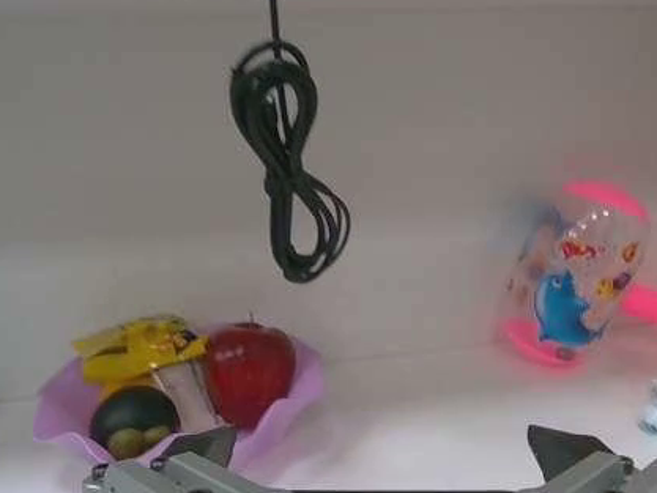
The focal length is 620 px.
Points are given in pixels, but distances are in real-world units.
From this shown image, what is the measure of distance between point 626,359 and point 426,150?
0.282 metres

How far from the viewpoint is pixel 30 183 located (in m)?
0.538

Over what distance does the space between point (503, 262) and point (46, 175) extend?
16.97 inches

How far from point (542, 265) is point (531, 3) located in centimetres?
22.9

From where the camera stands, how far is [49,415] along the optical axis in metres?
0.440

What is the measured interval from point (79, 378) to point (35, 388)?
0.118 metres

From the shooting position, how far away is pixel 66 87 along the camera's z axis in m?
0.524

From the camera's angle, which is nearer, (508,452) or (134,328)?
(508,452)

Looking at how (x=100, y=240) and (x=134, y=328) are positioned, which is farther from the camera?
(x=100, y=240)

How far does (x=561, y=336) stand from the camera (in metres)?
0.544

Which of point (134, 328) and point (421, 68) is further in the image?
point (421, 68)

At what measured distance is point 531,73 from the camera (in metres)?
0.580

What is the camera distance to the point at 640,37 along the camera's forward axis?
0.589 meters

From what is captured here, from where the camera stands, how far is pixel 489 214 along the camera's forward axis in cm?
60.6

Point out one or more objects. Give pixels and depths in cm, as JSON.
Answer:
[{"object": "pink toy hammer", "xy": [574, 281], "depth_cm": 53.0}]

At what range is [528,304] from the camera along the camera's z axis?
568 millimetres

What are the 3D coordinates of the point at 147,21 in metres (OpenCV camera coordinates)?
(-0.146, -0.181, 0.520)

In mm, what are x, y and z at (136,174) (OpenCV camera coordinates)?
(-166, -62, 548)
